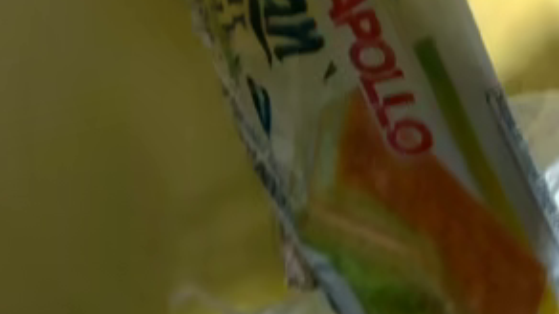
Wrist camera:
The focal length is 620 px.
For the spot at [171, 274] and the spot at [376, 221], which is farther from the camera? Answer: The spot at [171, 274]
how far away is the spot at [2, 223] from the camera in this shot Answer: 10.1 cm
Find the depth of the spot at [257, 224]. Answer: 11.9 cm
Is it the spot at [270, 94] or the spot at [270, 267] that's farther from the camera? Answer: The spot at [270, 267]
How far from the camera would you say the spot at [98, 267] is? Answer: 10.7 cm
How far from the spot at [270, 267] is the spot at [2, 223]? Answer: 4.5 cm
